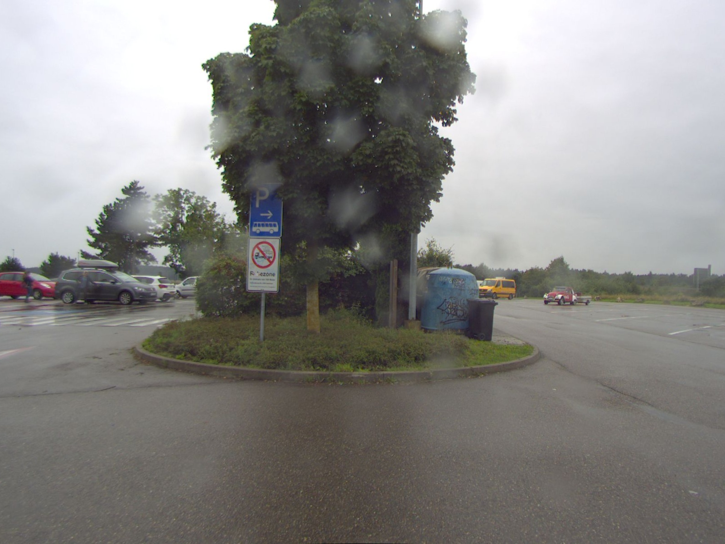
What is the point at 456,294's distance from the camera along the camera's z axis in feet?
36.8

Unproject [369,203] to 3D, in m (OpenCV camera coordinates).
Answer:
(0.12, -1.12, 7.63)

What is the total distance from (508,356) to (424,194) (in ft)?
10.4

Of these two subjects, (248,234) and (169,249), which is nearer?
(248,234)

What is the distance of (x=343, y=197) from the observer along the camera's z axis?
29.7ft

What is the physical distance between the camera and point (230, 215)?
7.50 m

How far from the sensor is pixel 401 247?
11.8 meters

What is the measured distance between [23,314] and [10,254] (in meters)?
48.4

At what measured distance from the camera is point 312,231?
7.82 meters

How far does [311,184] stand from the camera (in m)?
7.45

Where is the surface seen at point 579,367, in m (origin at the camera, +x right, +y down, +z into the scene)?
(3.84, 1.63, 7.88)

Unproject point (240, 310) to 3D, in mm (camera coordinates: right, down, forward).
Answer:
(-3207, 974, 11705)

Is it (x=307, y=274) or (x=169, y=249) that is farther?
(x=169, y=249)

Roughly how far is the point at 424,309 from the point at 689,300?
47155 mm

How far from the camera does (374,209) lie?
8.22 metres

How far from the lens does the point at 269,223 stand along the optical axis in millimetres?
7653

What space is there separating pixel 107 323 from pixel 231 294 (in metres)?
3.57

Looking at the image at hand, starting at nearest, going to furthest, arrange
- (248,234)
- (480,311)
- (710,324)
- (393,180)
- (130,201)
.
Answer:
(393,180)
(248,234)
(480,311)
(710,324)
(130,201)

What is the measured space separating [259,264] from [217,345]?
1.46 meters

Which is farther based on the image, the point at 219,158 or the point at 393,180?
the point at 219,158

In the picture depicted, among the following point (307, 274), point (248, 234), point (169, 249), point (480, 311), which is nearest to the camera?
point (248, 234)

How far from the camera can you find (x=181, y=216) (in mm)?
69146

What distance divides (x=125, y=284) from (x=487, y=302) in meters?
18.7
